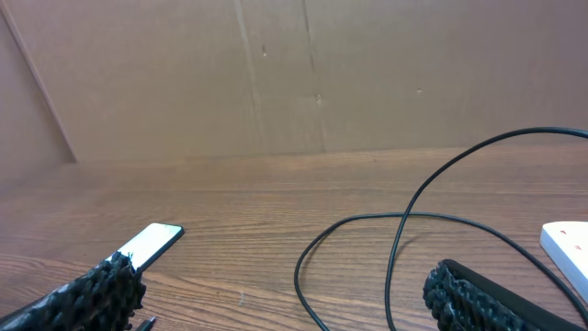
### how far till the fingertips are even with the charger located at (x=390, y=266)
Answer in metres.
The fingertips would come level with the charger located at (x=390, y=266) after a forward move of 0.179 m.

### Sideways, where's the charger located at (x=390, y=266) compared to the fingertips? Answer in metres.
Centering the tool tip on the charger located at (x=390, y=266) calls for a sideways translation of 0.107 m right.

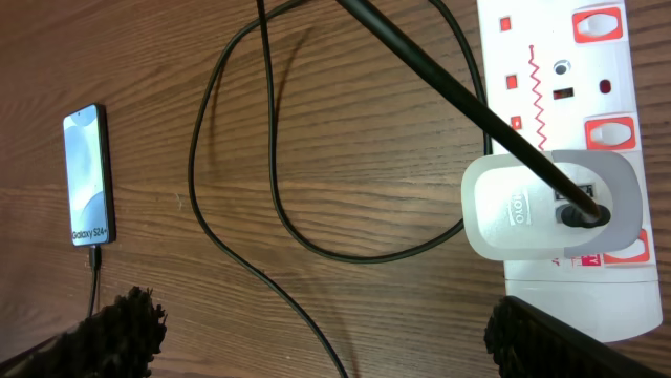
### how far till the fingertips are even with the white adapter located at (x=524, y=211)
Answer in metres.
The fingertips would come level with the white adapter located at (x=524, y=211) after a forward move of 0.058 m.

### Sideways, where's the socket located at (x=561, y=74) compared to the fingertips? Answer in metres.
Centering the tool tip on the socket located at (x=561, y=74) calls for a sideways translation of 0.115 m right.

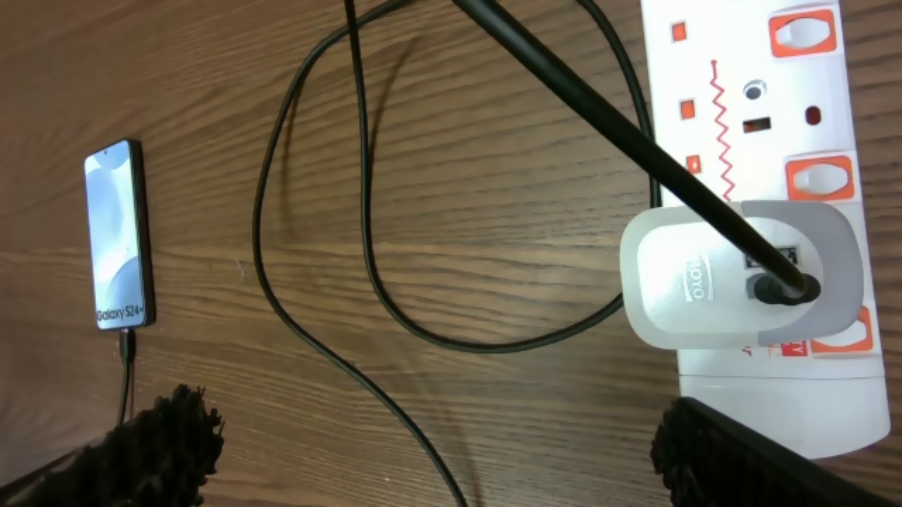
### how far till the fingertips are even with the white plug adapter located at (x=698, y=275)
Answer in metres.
The fingertips would come level with the white plug adapter located at (x=698, y=275) after a forward move of 0.060 m.

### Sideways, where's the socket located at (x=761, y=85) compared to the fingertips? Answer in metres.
Centering the tool tip on the socket located at (x=761, y=85) calls for a sideways translation of 0.117 m right.

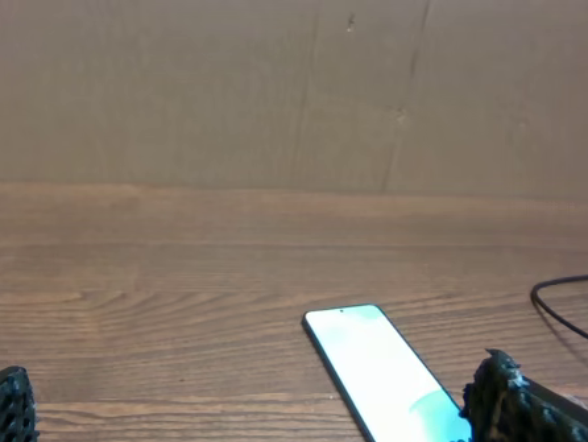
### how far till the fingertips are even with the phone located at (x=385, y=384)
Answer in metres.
The fingertips would come level with the phone located at (x=385, y=384) after a forward move of 0.161 m.

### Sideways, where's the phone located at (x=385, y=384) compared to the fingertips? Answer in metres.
Centering the tool tip on the phone located at (x=385, y=384) calls for a sideways translation of 0.105 m right.

